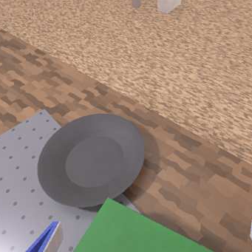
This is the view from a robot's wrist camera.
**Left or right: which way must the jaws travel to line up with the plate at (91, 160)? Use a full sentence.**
To center on the plate, the arm must translate left.

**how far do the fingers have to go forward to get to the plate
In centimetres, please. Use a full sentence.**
Looking down the gripper's axis, the fingertips are behind the plate by 25.6 cm.

